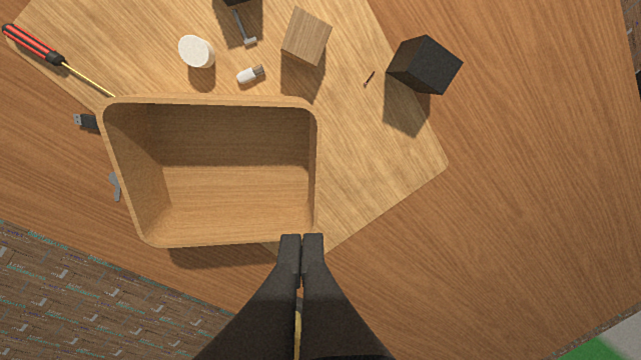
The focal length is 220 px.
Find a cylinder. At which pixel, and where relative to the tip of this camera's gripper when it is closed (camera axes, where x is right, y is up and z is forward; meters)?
(196, 51), offset (-0.144, 0.192, 0.161)

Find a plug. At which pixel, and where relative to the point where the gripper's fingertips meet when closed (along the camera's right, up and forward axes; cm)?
(249, 74), offset (-8.9, 18.0, 19.5)

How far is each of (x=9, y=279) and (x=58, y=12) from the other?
1.828m

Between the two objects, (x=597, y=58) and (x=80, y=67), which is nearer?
(x=80, y=67)

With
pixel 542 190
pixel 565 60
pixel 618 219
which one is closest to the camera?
pixel 565 60

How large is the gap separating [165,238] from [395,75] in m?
0.419

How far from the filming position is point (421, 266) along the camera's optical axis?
55.5cm

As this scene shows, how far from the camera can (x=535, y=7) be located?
34.4 cm

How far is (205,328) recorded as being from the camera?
1.599 metres

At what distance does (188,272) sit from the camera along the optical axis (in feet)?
1.496

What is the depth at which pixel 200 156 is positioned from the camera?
35.7 centimetres

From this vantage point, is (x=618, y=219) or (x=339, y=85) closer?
(x=339, y=85)

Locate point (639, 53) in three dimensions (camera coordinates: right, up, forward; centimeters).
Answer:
(173.1, 68.8, 120.9)

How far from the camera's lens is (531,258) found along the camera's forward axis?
60.8 centimetres

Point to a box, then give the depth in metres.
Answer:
(424, 65), 0.289 metres

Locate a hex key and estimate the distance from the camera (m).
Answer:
(242,29), 0.293 m

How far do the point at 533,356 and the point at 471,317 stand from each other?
49.4 centimetres

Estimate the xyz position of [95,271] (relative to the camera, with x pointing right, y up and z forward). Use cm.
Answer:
(-128.1, -52.2, 126.9)

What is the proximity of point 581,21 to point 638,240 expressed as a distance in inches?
28.46

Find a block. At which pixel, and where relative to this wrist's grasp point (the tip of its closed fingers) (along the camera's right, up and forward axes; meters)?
(305,37), offset (-0.008, 0.206, 0.155)

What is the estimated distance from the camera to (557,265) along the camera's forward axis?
2.102 ft

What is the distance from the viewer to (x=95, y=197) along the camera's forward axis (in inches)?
14.36

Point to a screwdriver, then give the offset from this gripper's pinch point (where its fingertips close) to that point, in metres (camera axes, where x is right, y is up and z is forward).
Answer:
[40,49], offset (-0.323, 0.187, 0.148)
